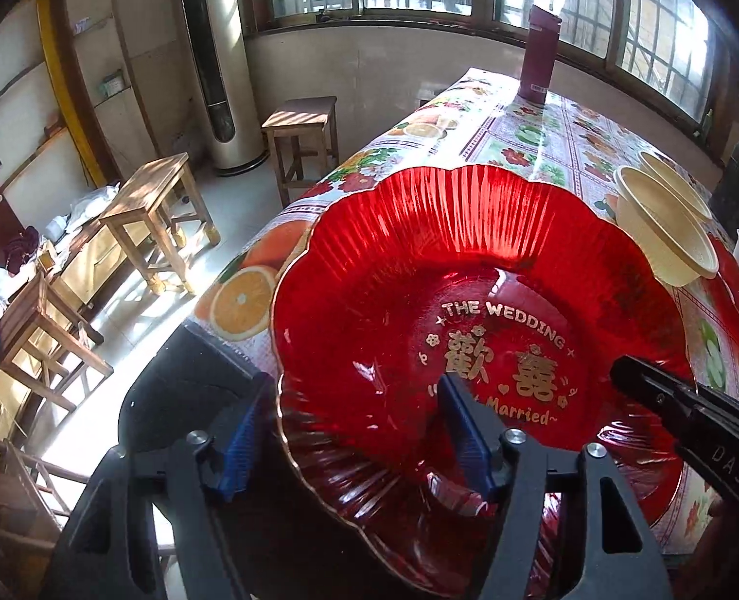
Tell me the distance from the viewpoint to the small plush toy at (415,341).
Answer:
I'd need a view that shows the small plush toy, and this one doesn't.
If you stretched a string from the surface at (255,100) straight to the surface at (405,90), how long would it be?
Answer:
0.994 meters.
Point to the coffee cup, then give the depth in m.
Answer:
I can't tell, because I don't see any coffee cup.
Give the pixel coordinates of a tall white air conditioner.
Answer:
(225,77)
